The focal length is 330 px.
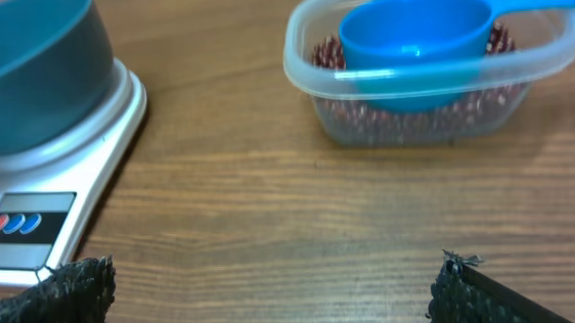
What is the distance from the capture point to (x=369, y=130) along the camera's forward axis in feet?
0.715

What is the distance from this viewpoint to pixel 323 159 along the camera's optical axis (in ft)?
0.778

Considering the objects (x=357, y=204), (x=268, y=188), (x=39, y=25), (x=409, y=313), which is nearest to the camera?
(x=409, y=313)

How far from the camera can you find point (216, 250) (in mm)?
205

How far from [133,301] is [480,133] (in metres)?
0.238

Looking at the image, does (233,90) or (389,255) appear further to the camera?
(233,90)

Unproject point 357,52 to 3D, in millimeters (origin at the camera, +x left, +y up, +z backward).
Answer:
(-41, 63, -193)

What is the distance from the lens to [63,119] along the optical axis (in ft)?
0.783

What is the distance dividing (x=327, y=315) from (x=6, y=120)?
0.766 ft

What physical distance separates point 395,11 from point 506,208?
0.479 ft

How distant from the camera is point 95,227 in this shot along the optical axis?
0.233 m

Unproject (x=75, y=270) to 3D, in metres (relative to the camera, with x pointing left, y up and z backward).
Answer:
(0.051, -0.026, -0.078)

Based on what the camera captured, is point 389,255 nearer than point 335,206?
Yes

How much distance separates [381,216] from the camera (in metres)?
0.201

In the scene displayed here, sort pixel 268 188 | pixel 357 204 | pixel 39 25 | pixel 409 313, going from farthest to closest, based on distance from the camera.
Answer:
pixel 39 25
pixel 268 188
pixel 357 204
pixel 409 313

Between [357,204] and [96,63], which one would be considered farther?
[96,63]

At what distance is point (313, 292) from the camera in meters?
0.179

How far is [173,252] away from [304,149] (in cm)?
11.4

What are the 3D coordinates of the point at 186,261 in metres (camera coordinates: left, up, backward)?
(0.062, -0.062, -0.204)

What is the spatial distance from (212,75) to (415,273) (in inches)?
10.27

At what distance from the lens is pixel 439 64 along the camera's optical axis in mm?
168

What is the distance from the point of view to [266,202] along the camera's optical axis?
0.727 feet

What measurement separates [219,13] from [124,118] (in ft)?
0.745
